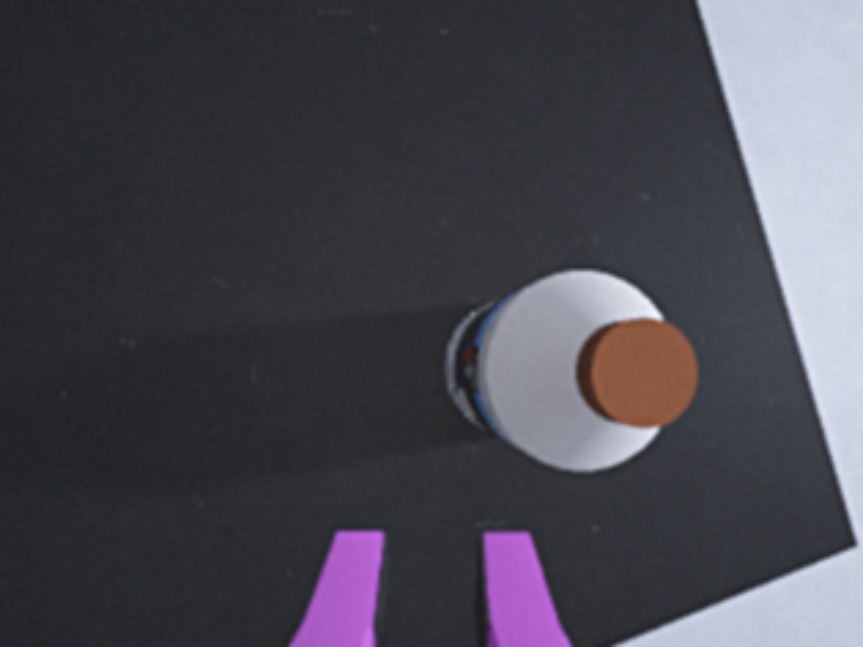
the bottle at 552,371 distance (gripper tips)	0.090 m
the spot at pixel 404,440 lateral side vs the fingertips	Left
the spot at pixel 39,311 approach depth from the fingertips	0.183 m
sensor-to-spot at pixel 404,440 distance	0.302 m
